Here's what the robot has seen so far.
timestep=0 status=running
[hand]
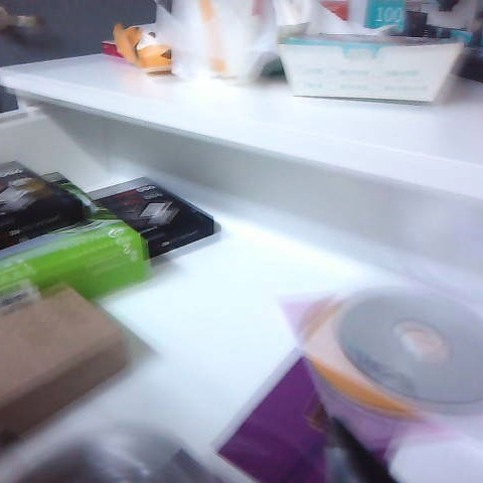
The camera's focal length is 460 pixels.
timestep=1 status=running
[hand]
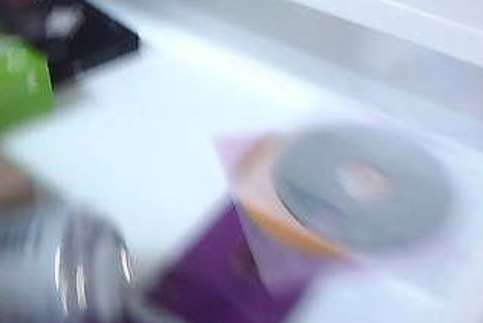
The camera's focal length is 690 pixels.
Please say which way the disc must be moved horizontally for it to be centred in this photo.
Left.
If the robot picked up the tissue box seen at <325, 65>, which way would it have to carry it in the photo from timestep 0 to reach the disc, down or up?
Down.
